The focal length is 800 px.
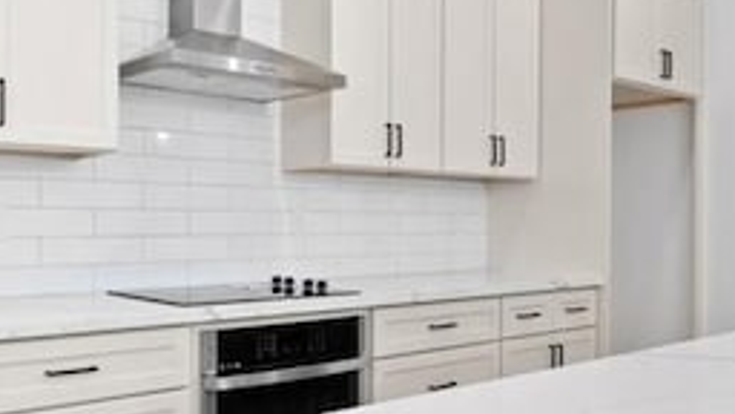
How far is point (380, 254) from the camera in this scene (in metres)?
3.76

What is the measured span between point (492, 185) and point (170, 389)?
2468 millimetres

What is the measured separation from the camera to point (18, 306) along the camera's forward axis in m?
2.20

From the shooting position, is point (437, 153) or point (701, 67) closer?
point (437, 153)

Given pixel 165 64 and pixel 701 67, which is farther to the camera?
pixel 701 67

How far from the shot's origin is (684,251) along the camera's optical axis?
4.51m

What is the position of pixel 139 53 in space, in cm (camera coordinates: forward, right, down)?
(281, -84, -55)

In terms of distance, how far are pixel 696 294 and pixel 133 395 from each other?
3.21 meters

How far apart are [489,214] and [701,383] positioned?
3108mm

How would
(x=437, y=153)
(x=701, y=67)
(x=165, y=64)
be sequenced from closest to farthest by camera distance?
1. (x=165, y=64)
2. (x=437, y=153)
3. (x=701, y=67)

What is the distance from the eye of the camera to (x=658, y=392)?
115 centimetres

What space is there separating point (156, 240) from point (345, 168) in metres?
0.82

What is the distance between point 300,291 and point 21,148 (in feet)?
3.76

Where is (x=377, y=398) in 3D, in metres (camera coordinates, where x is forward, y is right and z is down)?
(2.82, 0.02, 0.67)

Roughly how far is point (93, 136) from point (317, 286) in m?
1.01

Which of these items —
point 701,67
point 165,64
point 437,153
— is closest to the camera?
point 165,64

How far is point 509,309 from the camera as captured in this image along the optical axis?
11.2 ft

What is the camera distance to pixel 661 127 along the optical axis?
4.66m

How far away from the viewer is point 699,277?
14.4 ft

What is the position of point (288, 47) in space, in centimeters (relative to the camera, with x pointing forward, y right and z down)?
(329, -34, -65)

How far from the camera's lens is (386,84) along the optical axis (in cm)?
334

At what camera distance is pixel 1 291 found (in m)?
2.43
